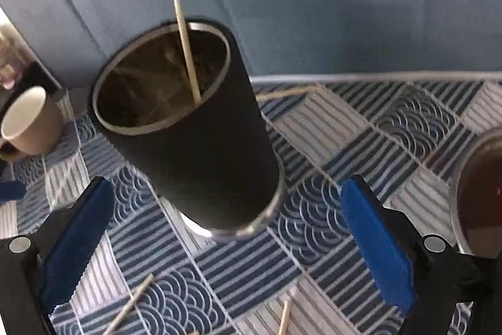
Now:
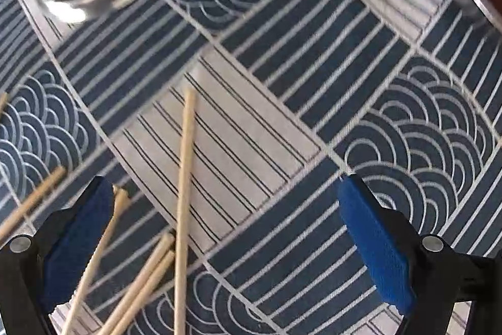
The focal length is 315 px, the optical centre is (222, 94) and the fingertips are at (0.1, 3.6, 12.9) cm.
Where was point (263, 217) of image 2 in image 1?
out of view
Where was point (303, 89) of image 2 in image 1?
[353, 303]
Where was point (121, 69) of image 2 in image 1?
[244, 280]
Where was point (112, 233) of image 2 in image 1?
out of view
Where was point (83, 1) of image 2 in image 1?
[219, 231]
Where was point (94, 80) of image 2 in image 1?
[226, 284]
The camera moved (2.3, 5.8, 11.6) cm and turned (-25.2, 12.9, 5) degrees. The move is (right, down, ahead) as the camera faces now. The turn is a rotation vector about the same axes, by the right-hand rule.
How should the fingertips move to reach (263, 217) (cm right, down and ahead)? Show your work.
Match in image 1: out of view, so can't triangulate
Depth ≈ 13.0 cm
Right of the camera ≈ 1.8 cm
Down from the camera ≈ 5.4 cm
From the fingertips = (right, down, depth) − fingertips = (1.8, 5.4, 13.0) − (0.1, 3.6, 12.9) = (1.7, 1.8, 0.1) cm
Between the fingers? maybe
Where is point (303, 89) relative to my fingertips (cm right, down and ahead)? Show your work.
Match in image 1: (353, 303)
Lens distortion: too large to triangulate
Depth ≈ 14.3 cm
Right of the camera = (x − centre x) × depth ÷ focal length = (303 − 222) × 14.3 ÷ 315 = 3.7 cm
Down from the camera = (y − centre y) × depth ÷ focal length = (89 − 94) × 14.3 ÷ 315 = -0.2 cm
From the fingertips = (right, down, depth) − fingertips = (3.7, -0.2, 14.3) − (0.1, 3.6, 12.9) = (3.6, -3.8, 1.4) cm
Between the fingers? no
